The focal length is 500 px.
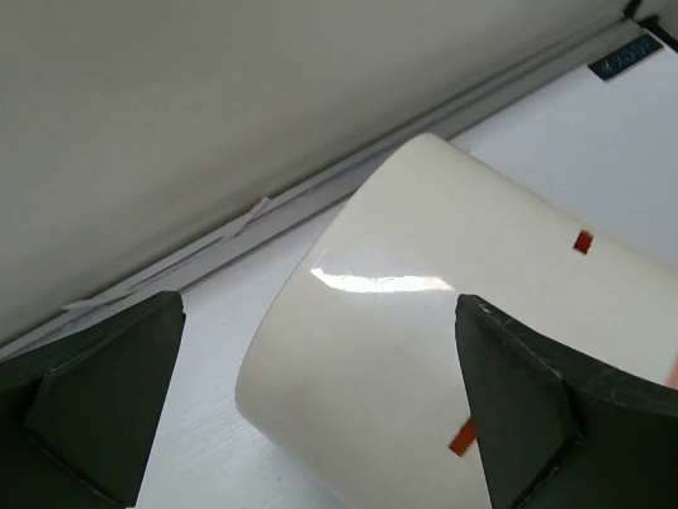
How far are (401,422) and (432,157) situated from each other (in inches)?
5.57

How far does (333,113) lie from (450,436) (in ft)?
1.198

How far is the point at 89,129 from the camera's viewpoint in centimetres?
34.2

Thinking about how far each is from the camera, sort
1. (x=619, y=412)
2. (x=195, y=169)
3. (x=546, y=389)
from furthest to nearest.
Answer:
(x=195, y=169), (x=546, y=389), (x=619, y=412)

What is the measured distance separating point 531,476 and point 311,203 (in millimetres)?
472

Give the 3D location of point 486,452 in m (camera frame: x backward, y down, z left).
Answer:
(-0.120, 0.048, -0.035)

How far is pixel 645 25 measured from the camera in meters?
0.689

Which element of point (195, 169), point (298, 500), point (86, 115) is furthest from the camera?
point (195, 169)

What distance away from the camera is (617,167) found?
557 mm

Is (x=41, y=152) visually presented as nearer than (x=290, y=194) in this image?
Yes

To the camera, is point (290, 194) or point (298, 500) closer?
point (298, 500)

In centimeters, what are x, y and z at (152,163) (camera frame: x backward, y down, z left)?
(-40.6, -7.5, 15.3)

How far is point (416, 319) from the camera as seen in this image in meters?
0.230

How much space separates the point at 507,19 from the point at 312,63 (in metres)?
0.256

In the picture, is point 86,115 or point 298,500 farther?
point 298,500

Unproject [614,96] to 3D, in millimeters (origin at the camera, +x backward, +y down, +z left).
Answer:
(-599, -191, -334)

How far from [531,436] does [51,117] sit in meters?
0.339

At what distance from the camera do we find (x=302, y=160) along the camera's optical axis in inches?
21.24

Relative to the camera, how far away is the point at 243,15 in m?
0.341

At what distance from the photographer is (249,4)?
335 mm

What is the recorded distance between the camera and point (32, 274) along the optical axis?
42.7 cm

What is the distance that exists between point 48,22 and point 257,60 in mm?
152

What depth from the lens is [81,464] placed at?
9.3 centimetres
